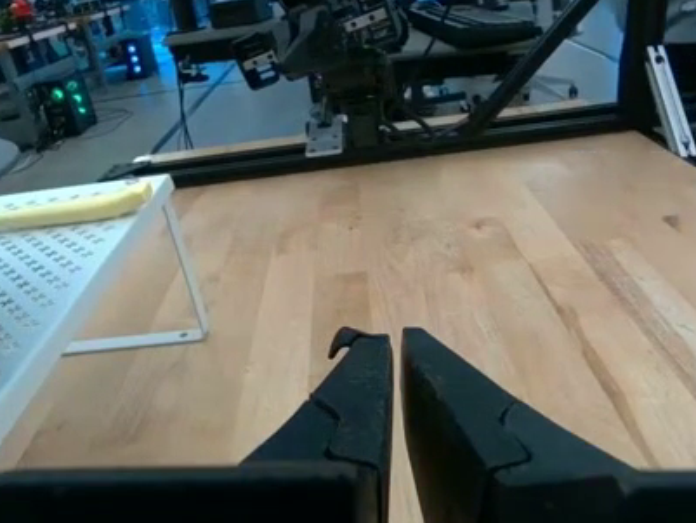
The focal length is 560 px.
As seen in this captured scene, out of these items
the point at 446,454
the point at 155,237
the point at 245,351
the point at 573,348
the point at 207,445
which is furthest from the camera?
the point at 155,237

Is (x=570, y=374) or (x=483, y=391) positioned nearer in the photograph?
(x=483, y=391)

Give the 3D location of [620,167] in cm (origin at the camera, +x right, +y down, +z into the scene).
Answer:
(31.0, -10.7, 64.0)

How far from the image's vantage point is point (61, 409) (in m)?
0.397

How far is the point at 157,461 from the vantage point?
0.344 meters

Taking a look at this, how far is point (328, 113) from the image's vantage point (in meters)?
0.820

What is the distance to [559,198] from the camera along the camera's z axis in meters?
0.593

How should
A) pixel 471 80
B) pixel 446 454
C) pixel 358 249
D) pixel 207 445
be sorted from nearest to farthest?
pixel 446 454, pixel 207 445, pixel 358 249, pixel 471 80

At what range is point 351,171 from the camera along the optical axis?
73.9 centimetres

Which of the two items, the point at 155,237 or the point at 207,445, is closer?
the point at 207,445

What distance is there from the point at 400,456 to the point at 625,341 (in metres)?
0.180

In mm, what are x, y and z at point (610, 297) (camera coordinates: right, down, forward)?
(199, 28, 430)

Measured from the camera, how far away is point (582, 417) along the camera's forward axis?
332mm

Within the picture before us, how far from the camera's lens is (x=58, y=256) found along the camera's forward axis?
295mm

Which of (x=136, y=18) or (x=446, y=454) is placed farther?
(x=136, y=18)

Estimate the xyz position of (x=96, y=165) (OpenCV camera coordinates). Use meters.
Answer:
(-1.688, -0.640, 3.714)

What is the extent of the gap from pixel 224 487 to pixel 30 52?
5.708 meters

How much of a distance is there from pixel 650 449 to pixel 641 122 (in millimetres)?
557

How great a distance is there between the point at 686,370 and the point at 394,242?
274 millimetres

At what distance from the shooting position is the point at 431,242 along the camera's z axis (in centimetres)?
54.4

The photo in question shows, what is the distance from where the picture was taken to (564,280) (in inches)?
18.05

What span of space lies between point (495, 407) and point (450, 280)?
0.413 metres

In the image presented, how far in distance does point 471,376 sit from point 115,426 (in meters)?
0.351
